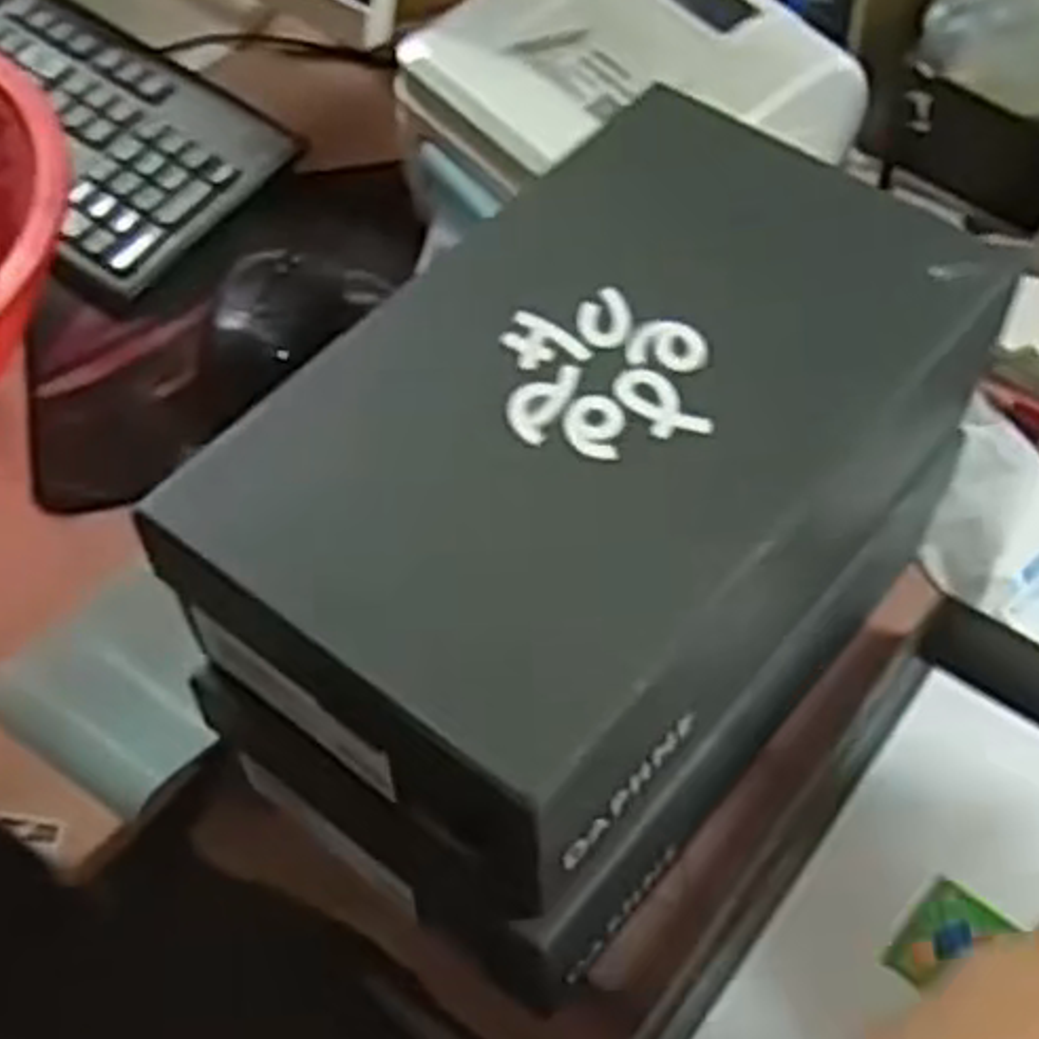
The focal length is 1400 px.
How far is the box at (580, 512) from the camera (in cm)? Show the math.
Endpoints: (321, 743), (956, 226)
True span ≈ 31.8 cm
Apparent span = √((956 - 321)² + (743 - 226)²) = 819 px
Distance = focal length × true span / apparent span = 1400 × 31.8 / 819 = 54.4 cm
